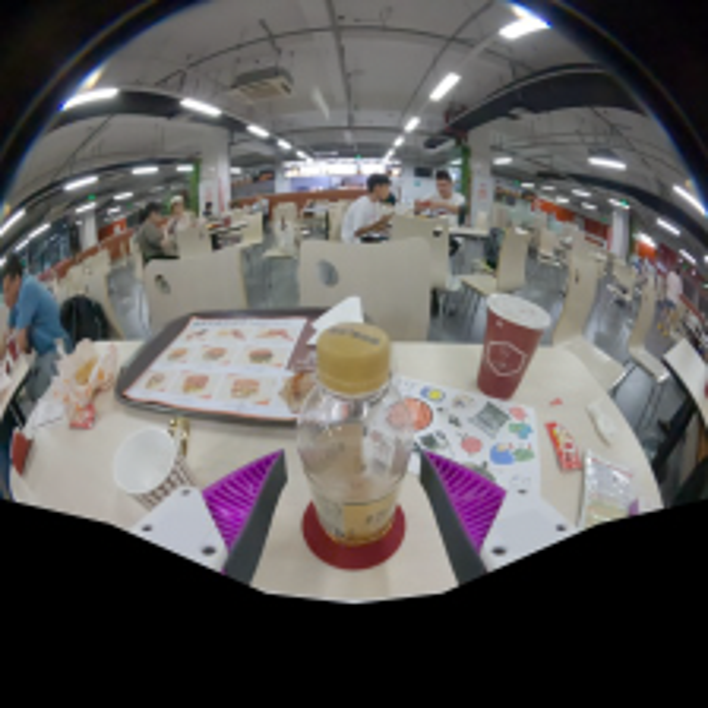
What distance separates the menu sheet at <216, 368> from the camera, in cm? Roughly is fine. Leave out the unit. -> 39
Could you estimate how far the smooth red coaster at <352, 557> is from the camera, in cm? Roughly is fine. Leave out the unit. -> 18
Which of the paper cup at <510, 342> and the spot at <393, 153> is at the front, depth-wise? -> paper cup at <510, 342>
Report the depth value at the table at <570, 428>. In cm, please. Roughly is fine. Leave out the unit. -> 28
Give an estimate of the distance between the spot at <248, 225> and the menu sheet at <216, 368>. In cm, please. Roughly is fine. Leave out the unit. -> 281
